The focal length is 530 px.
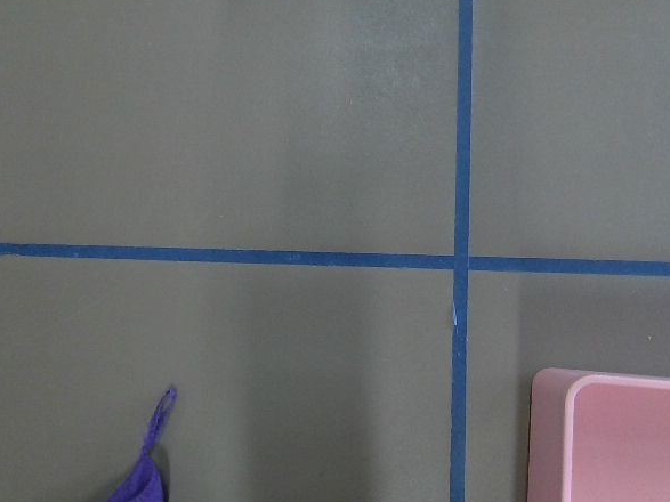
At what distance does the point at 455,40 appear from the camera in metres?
0.39

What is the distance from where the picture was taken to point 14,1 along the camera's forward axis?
43.4 cm

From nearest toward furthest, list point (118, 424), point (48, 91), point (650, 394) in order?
point (650, 394) < point (118, 424) < point (48, 91)

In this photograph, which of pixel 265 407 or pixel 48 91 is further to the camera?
pixel 48 91

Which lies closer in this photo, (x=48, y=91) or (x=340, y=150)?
(x=340, y=150)

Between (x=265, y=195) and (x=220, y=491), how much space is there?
21.6 cm

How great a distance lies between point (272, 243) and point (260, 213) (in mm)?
24

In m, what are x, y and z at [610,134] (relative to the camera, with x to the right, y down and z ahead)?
(0.196, -0.083, 0.370)

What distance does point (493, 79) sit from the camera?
15.06 inches

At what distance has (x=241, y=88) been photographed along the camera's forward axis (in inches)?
15.92

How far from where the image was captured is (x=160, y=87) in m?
0.41

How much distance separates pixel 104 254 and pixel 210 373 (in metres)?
0.12

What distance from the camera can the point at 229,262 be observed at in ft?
1.29

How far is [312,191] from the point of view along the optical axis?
392 mm

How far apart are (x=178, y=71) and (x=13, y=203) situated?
16.7 centimetres

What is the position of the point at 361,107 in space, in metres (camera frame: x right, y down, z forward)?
(0.020, -0.107, 0.392)

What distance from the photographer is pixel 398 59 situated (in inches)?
15.44

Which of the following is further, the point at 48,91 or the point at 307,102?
the point at 48,91

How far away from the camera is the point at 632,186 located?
365 mm

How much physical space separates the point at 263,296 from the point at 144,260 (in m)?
0.10

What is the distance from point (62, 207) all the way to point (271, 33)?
0.21m

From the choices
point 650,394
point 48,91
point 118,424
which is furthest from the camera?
point 48,91

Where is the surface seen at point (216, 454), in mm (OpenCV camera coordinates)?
(-85, 147, 384)
